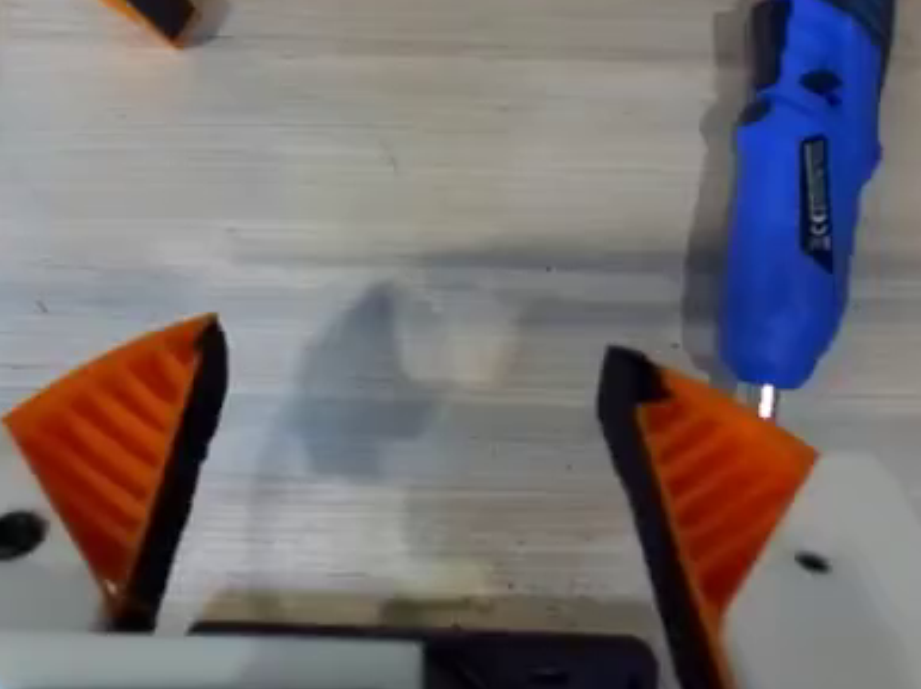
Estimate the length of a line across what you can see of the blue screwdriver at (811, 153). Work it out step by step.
Actual size ≈ 5.2 cm
Edge pixels: (737, 146), (879, 161)
Size in the image = √((879 - 737)² + (161 - 146)²) = 143 px
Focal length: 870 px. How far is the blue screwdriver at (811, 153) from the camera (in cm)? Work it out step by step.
Depth = focal length × actual size / size in the image = 870 × 5.2 / 143 = 31.6 cm
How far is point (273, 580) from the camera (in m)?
0.372
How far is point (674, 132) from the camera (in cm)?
36.5
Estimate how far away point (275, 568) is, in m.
0.372
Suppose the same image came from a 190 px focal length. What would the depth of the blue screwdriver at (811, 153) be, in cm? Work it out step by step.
Depth = focal length × actual size / size in the image = 190 × 5.2 / 143 = 6.9 cm
